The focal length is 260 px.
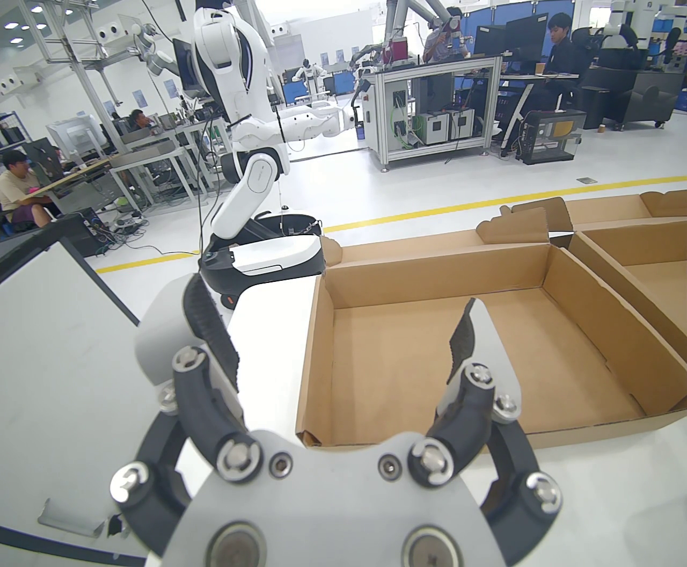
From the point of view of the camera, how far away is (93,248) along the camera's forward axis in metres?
2.680

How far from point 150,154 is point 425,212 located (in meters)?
3.201

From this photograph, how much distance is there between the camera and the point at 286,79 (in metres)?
4.697

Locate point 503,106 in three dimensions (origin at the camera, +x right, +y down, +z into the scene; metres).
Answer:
(1.847, -1.972, 2.663)

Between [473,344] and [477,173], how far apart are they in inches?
117.39

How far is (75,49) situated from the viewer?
2.476m

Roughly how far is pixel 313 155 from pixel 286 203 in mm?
1561

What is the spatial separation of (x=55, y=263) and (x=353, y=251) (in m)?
0.531

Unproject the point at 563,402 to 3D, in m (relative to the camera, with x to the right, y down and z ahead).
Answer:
(0.223, 0.113, 0.235)

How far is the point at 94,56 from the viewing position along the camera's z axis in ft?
9.133

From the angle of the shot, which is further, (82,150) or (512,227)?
(82,150)

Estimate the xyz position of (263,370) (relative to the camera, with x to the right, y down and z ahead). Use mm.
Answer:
(-94, 112, 340)

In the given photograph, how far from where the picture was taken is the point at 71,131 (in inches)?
106.14

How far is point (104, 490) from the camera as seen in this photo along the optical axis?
1.180ft

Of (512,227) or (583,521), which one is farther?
(512,227)

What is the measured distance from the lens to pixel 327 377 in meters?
0.284

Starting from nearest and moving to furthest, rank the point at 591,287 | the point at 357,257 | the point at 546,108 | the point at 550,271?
the point at 591,287 → the point at 550,271 → the point at 357,257 → the point at 546,108

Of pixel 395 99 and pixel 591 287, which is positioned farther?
pixel 395 99

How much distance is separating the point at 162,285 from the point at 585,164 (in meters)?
3.982

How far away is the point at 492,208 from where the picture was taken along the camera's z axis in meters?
1.998

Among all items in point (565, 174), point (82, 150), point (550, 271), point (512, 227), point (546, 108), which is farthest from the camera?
point (82, 150)

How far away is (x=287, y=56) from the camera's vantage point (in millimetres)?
4424

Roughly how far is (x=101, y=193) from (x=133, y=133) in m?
0.872
